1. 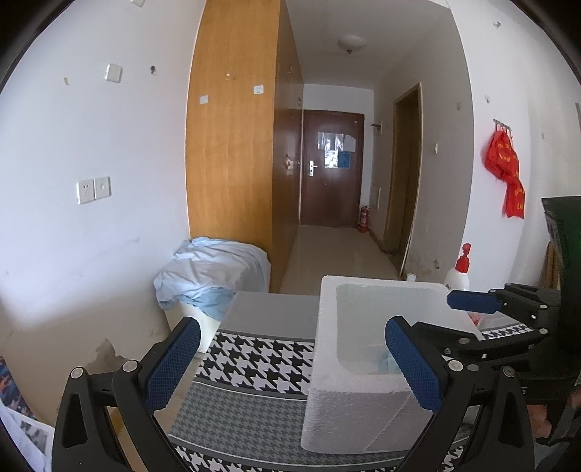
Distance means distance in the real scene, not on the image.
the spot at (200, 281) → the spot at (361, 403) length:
40 in
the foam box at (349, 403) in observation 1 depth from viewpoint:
5 in
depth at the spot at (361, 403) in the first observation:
5 in
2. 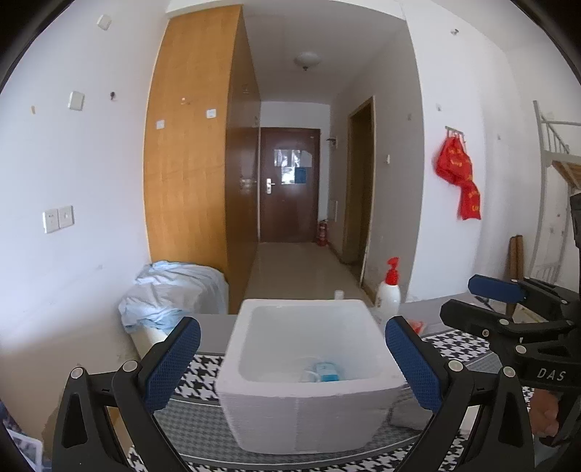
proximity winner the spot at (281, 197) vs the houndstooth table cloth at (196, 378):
The houndstooth table cloth at (196, 378)
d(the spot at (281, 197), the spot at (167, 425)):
147 in
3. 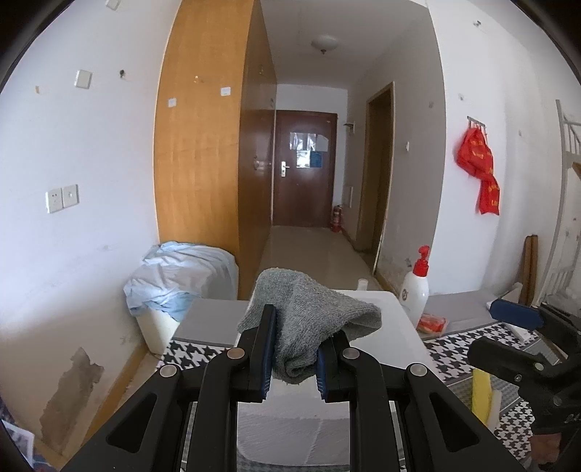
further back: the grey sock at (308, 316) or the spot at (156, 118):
The spot at (156, 118)
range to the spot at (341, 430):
5 in
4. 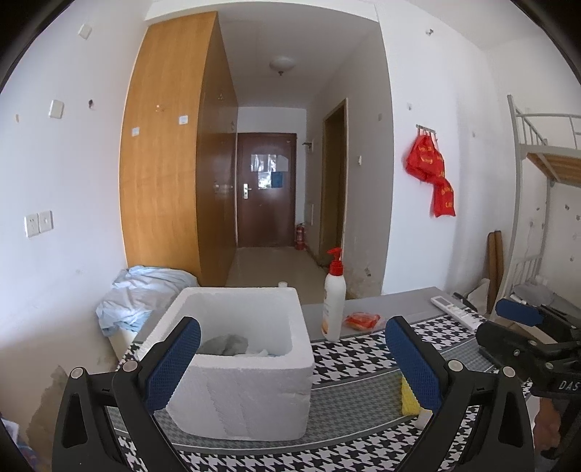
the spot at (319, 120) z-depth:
110 in
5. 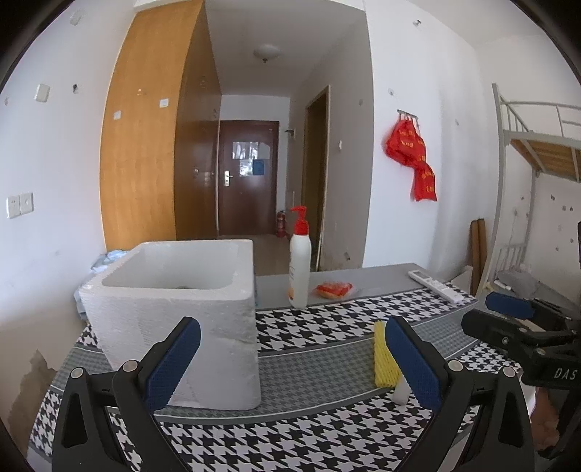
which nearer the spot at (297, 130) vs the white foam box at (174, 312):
The white foam box at (174, 312)
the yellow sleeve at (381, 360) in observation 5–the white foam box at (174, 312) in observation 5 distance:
10 in
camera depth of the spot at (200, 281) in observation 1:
40 in
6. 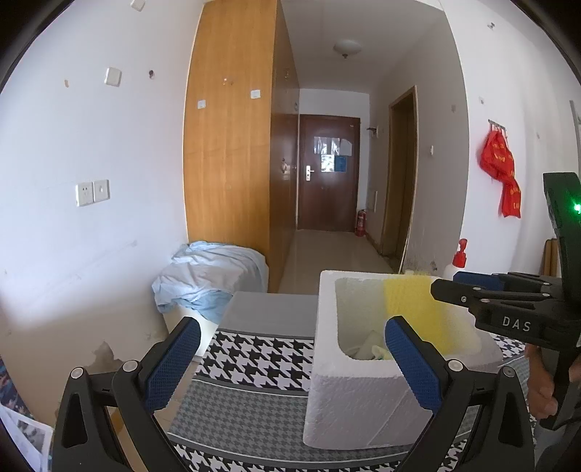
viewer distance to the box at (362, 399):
5 in
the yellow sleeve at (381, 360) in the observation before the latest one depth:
11 in
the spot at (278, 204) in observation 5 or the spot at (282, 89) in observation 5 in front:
The spot at (282, 89) in observation 5
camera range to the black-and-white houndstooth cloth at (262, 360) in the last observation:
13 in
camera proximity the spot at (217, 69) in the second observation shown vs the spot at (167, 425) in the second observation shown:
The spot at (167, 425) in the second observation shown
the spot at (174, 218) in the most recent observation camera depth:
50 in
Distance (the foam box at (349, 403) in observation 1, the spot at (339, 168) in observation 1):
149 in
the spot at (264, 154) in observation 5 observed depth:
140 in
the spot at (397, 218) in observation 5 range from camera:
59 in
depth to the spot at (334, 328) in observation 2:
13 in
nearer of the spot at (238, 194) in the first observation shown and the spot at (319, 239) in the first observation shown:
The spot at (238, 194) in the first observation shown
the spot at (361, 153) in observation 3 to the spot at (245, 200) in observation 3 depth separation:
45 in
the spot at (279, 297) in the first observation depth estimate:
21 in
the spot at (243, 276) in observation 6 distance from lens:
45 in
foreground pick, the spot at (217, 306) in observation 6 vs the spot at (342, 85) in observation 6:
The spot at (217, 306) in observation 6
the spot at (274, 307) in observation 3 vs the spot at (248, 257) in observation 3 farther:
The spot at (248, 257) in observation 3
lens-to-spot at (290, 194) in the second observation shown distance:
148 in
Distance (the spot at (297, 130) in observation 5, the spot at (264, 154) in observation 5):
31 in
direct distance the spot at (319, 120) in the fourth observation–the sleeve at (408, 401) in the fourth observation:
130 in
